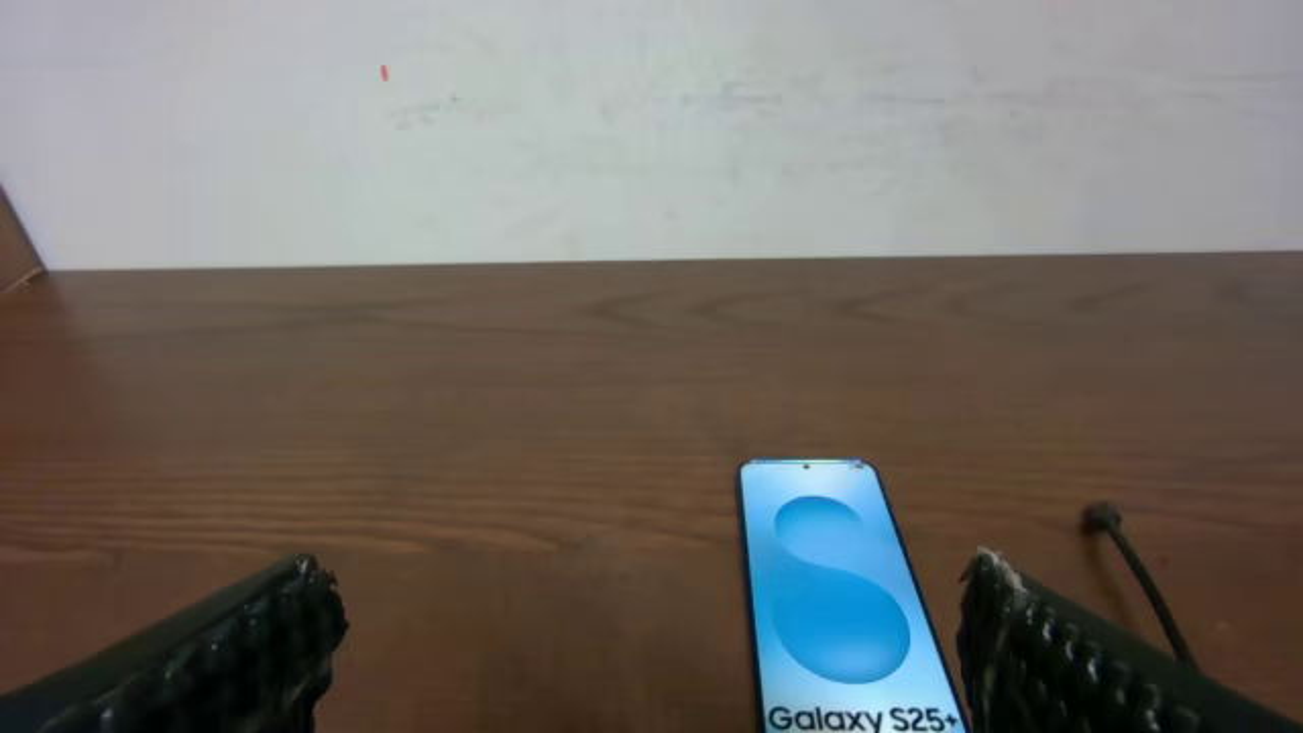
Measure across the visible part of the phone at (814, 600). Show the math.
Actual span ≈ 7.3 cm
Edges: (752, 606), (916, 591)
Apparent span = √((916 - 752)² + (606 - 591)²) = 165 px
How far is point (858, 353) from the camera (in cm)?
47.4
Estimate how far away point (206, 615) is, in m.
0.074
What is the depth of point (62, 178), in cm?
57.1
